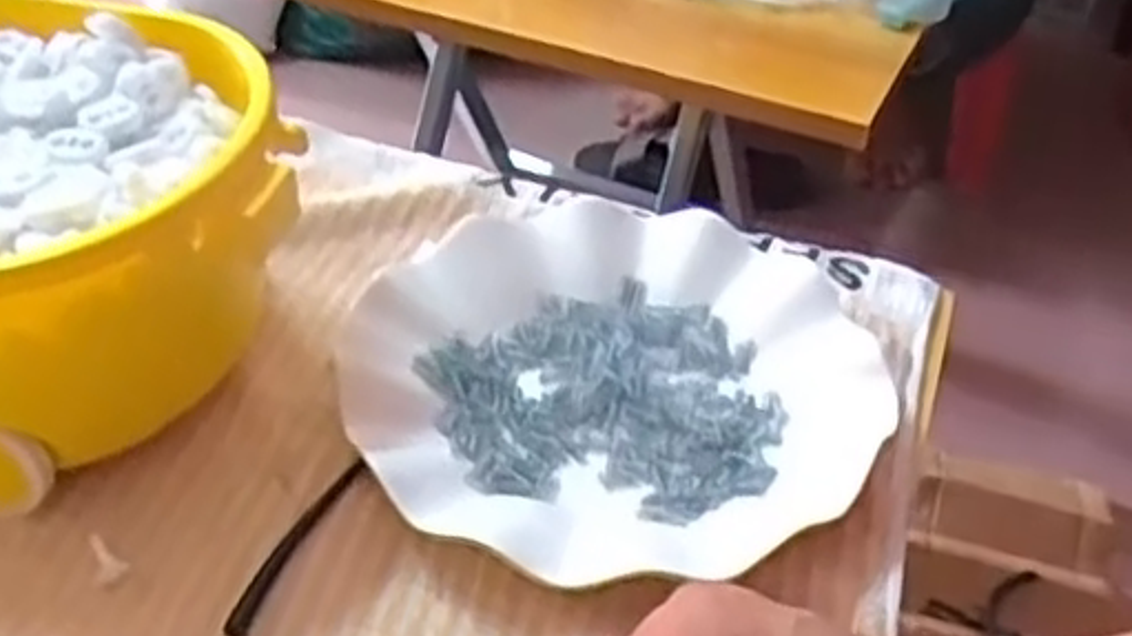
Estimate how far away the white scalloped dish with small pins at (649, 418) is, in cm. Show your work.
Edges: (339, 394), (896, 394)
Physical size ≈ 20.1 cm
Size in pixels = 896 - 339 = 557 px
Focal length ≈ 1300 px
Depth = focal length * physical size / size in pixels = 1300 * 20.1 / 557 = 46.9 cm
